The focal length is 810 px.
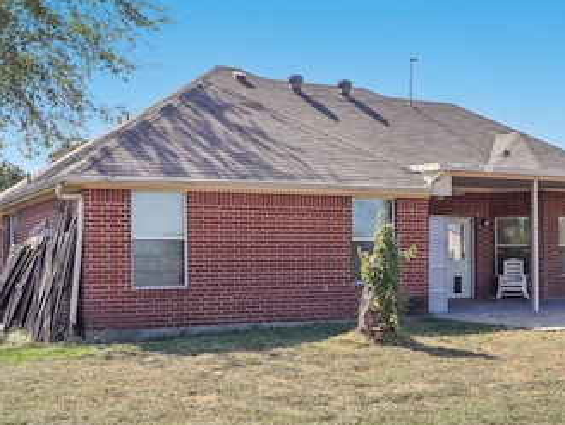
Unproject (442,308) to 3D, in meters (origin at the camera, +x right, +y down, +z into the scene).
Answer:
(3.04, 1.83, 15.11)

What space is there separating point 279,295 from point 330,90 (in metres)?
7.92

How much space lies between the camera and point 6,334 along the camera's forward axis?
13.5 m

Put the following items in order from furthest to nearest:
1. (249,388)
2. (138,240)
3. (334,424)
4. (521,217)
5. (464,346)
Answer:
(521,217)
(138,240)
(464,346)
(249,388)
(334,424)

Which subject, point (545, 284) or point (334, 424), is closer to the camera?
point (334, 424)

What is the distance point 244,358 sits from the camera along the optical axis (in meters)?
9.95

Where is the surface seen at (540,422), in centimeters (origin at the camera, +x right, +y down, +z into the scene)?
(206, 168, 628)

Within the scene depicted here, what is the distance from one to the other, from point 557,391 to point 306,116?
1083 centimetres

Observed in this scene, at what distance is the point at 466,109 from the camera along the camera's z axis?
2117 cm

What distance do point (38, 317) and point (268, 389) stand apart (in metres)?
6.02

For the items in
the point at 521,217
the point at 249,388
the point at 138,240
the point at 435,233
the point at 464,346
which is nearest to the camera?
the point at 249,388

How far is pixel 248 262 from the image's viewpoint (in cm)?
1326

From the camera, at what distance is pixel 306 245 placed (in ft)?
44.8

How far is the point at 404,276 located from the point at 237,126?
169 inches

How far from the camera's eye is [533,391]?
755 centimetres

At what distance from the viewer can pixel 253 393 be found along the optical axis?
25.6ft

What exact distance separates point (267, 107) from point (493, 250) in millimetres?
6428

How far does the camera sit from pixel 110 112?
19.2 metres

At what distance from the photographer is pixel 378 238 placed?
459 inches

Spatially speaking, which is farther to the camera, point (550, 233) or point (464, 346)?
point (550, 233)

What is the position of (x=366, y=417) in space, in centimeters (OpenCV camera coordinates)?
(70, 169, 664)

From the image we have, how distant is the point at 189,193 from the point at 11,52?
6.99 m

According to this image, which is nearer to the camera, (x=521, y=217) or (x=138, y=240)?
(x=138, y=240)
